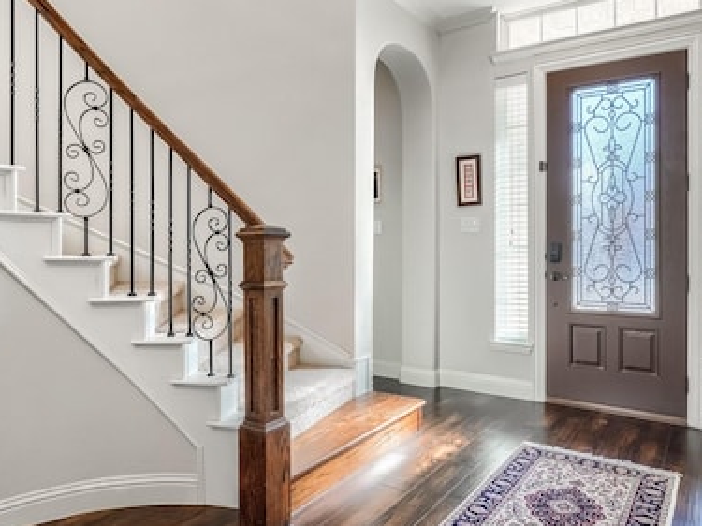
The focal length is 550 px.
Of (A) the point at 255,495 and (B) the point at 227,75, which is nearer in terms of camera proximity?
(A) the point at 255,495

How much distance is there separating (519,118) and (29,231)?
3.10m

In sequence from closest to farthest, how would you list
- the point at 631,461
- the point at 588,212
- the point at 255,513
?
the point at 255,513 < the point at 631,461 < the point at 588,212

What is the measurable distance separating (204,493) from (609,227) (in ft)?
9.37

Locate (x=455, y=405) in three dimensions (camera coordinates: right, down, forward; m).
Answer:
(0.72, 0.96, 3.73)

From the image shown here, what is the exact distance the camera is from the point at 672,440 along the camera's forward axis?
305cm

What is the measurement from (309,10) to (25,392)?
2.64 meters

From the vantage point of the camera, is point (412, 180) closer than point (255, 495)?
No

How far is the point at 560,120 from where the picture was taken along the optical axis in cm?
366

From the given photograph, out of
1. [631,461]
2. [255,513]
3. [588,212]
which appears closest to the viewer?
[255,513]

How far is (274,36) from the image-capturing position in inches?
139

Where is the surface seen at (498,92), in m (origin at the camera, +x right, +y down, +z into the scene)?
(1.08, -1.25, 3.90)

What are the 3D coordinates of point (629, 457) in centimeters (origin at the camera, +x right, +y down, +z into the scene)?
(146, 101, 283)

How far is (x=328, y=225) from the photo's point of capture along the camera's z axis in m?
3.43

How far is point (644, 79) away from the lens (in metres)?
3.37

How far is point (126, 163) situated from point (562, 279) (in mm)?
3227

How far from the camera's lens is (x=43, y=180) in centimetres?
419

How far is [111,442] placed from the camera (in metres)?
2.40

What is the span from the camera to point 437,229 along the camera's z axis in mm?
4163

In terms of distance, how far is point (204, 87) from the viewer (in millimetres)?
3774

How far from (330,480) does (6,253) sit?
1.66 metres

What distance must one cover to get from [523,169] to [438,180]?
2.10 feet

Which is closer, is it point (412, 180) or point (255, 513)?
point (255, 513)
